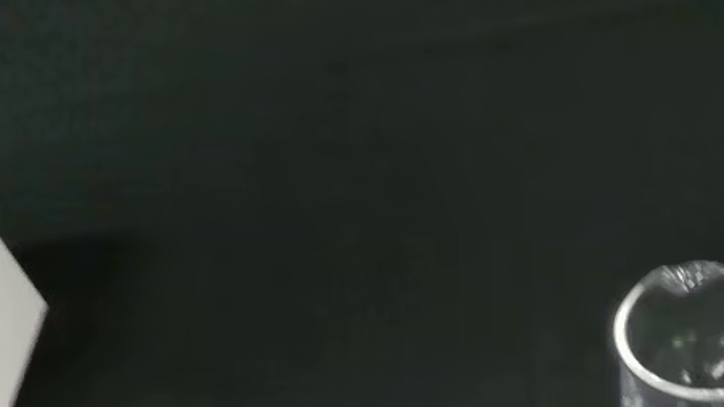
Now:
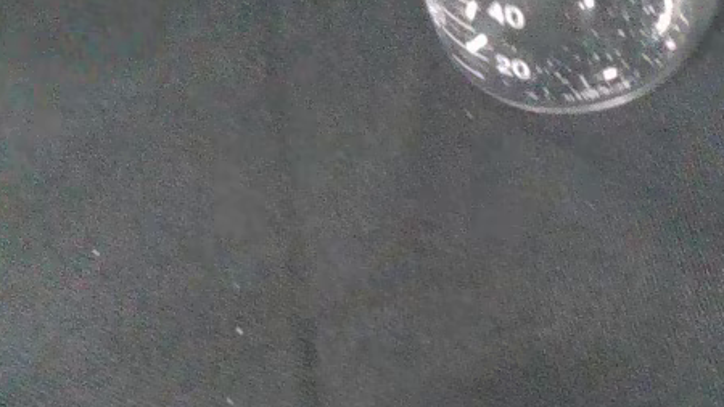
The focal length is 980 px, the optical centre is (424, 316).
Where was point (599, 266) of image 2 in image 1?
out of view
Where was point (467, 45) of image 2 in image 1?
out of view
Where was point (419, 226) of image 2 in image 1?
out of view
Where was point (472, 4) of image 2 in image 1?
out of view
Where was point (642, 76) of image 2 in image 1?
out of view
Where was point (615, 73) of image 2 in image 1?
out of view
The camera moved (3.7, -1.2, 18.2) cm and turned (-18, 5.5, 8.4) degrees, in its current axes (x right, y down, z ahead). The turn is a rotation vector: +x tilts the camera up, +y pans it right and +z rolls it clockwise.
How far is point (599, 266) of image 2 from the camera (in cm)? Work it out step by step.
Match in image 1: out of view, so can't triangulate
Depth ≈ 16.7 cm
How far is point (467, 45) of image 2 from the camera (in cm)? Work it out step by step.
Match in image 1: out of view, so can't triangulate
Depth ≈ 17.6 cm
